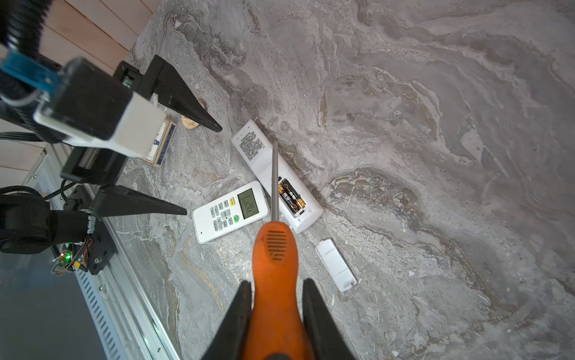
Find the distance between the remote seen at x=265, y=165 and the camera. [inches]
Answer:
12.0 in
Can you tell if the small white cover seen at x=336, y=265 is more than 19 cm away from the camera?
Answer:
yep
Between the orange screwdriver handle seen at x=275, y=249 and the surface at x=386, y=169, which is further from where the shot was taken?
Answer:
the surface at x=386, y=169
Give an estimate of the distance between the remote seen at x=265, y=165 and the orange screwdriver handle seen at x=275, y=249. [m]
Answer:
0.221 m
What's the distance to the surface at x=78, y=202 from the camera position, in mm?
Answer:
457 mm
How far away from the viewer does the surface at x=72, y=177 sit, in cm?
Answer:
15.8 cm
